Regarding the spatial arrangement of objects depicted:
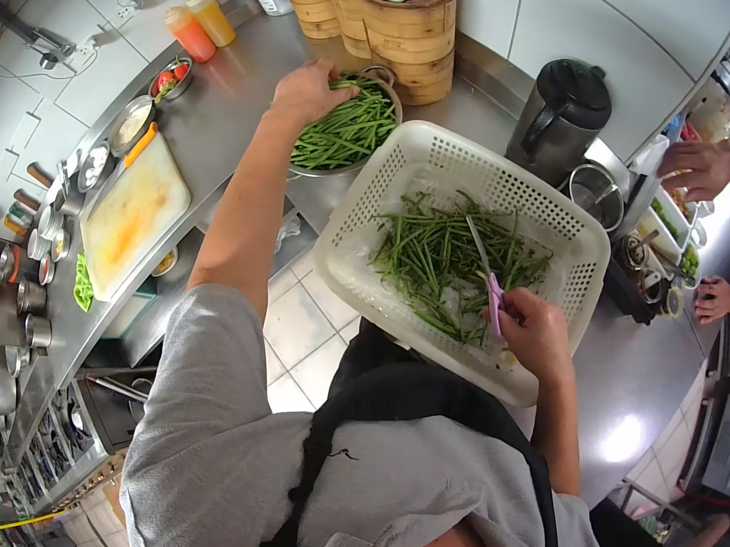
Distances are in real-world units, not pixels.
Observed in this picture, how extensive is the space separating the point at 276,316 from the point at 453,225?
1.14m

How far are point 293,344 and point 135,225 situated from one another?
940mm

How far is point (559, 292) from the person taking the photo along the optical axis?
1.437 ft

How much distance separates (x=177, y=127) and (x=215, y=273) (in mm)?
798

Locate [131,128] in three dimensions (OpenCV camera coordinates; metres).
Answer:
(-0.723, -0.457, 0.702)

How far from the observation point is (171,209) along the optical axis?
1.946ft

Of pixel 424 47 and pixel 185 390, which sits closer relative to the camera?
pixel 185 390

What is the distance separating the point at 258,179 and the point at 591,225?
47.0cm

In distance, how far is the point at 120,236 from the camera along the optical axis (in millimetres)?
612

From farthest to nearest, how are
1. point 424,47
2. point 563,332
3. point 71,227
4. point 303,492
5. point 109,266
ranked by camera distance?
point 71,227
point 109,266
point 424,47
point 563,332
point 303,492

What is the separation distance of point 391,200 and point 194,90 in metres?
0.78

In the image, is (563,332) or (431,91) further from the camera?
(431,91)

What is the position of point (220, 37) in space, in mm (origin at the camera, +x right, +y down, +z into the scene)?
(-444, -747, 701)

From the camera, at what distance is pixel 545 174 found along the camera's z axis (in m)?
0.44

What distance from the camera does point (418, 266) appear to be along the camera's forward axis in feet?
1.65

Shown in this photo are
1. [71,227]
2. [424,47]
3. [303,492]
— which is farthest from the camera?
[71,227]

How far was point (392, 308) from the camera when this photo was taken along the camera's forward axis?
480 mm

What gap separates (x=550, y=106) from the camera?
0.998 ft

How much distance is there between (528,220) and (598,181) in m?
0.18

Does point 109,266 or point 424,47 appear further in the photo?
point 109,266

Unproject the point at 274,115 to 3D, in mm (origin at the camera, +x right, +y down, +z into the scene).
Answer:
(-115, -205, 358)

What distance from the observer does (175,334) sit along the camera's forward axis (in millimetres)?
224

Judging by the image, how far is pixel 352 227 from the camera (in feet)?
1.54
